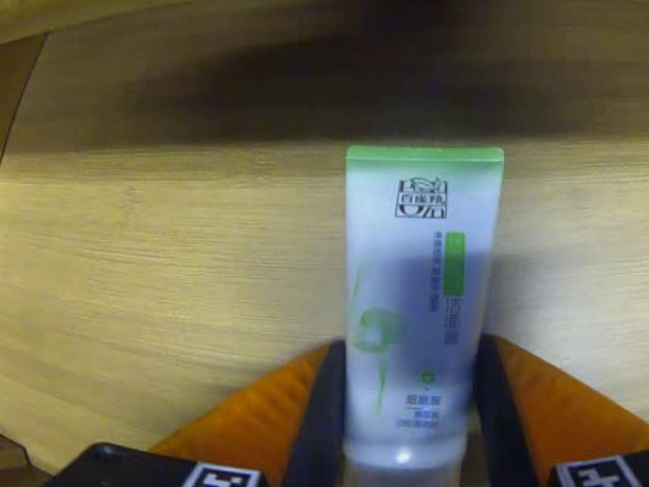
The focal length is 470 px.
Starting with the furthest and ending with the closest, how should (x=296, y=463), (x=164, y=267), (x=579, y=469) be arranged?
(x=164, y=267) → (x=296, y=463) → (x=579, y=469)

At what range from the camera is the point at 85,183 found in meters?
0.190

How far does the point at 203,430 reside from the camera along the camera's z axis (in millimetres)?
102

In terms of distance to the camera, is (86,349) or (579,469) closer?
(579,469)

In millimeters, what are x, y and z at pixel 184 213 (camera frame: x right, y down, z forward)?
(-54, -12, 175)

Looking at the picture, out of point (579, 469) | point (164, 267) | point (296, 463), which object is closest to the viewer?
point (579, 469)

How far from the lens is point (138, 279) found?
0.578 ft

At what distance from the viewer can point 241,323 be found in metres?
0.163

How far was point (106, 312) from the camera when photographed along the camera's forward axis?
17.9cm

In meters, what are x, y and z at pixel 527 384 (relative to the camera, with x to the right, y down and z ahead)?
(0.051, 0.045, 0.112)

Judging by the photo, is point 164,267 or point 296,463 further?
point 164,267

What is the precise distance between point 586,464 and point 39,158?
24.7cm

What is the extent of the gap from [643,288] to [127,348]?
19.1cm

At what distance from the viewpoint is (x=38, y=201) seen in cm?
19.7

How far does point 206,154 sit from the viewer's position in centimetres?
17.4

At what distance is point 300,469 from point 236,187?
115 millimetres

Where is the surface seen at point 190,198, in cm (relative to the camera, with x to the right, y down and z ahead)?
(-5.2, -1.8, 17.5)

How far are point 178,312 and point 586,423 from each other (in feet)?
0.456

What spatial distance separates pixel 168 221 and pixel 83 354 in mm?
80

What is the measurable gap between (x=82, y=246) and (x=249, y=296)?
84 mm

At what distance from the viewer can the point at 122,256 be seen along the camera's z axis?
0.588 feet

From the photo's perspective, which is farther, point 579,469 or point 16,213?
point 16,213

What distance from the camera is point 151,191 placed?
18.0cm
